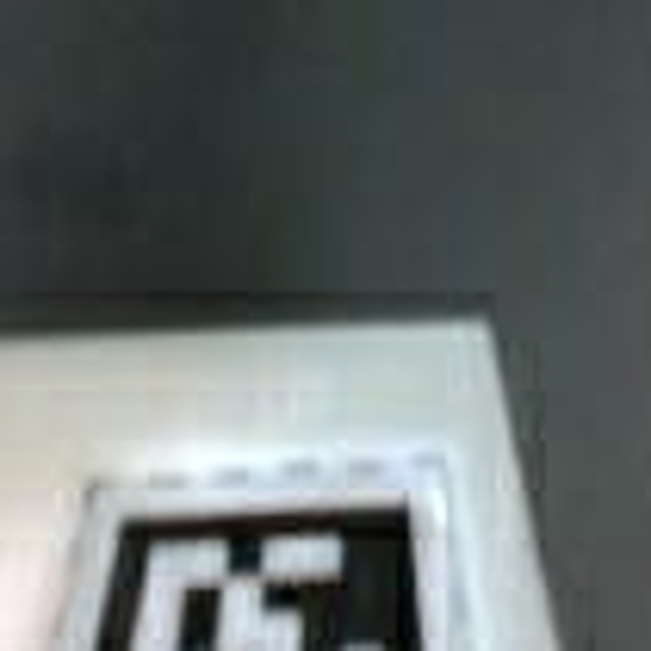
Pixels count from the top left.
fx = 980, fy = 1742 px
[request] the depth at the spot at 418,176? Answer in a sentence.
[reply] The distance from the camera to the spot at 418,176 is 13.0 cm.
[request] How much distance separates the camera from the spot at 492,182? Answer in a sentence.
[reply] Along the camera's viewing axis, the spot at 492,182 is 13.0 cm out.
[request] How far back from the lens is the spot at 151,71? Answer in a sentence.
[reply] The spot at 151,71 has a depth from the camera of 12.7 cm.
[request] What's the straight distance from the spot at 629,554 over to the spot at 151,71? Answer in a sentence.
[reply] The direct distance between the spot at 629,554 and the spot at 151,71 works out to 7.8 cm.
